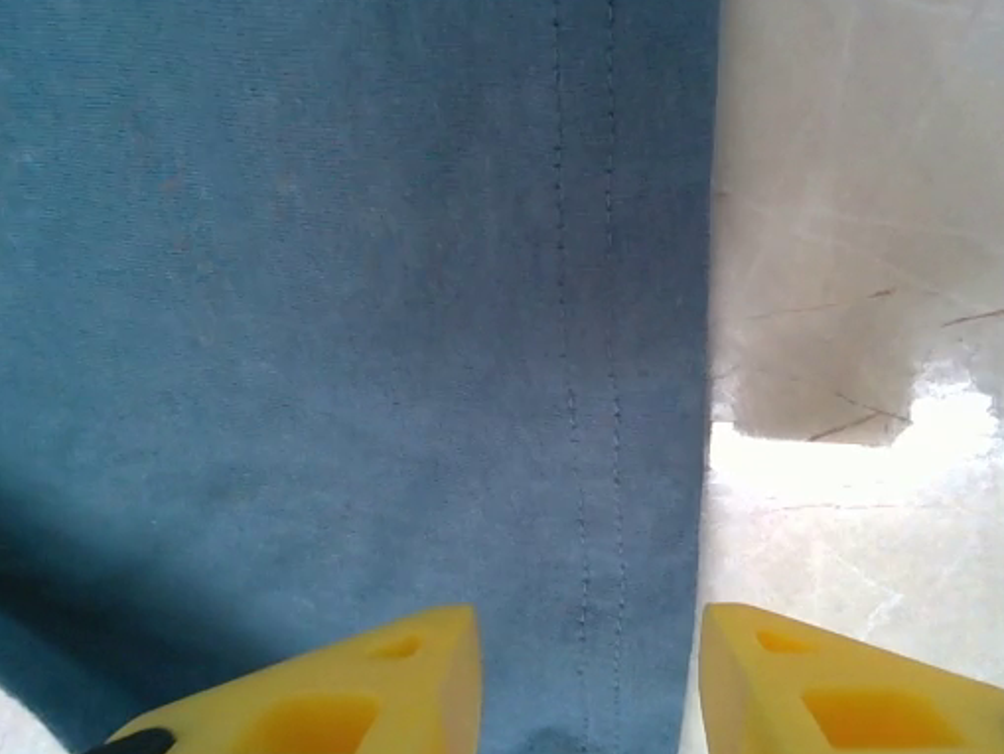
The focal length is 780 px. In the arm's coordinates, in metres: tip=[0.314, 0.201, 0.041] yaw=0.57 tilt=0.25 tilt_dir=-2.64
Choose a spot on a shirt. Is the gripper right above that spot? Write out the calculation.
Shirt: pixel (308, 273)
Where the gripper would land: (631, 505)
Gap right in the picture ≈ -0.047 m
Gap up in the picture ≈ 0.035 m
Picture right, in the arm's axes = (cos(yaw), sin(yaw)) = (cos(0.57), sin(0.57)) = (0.842, 0.540)
Picture up, in the arm's axes = (-sin(yaw), cos(yaw)) = (-0.540, 0.842)
Move = gap right · picture right + gap up · picture up = -0.047 · (0.842, 0.540) + 0.035 · (-0.540, 0.842) = (-0.058, 0.004) m
Target = tip + move = (0.314, 0.201) + (-0.058, 0.004) = (0.256, 0.205) m
Distance to move = √((-0.058)² + 0.004²) = 0.058 m
Lined up (within 0.02 m)? 0.058 ≥ 0.02, so no
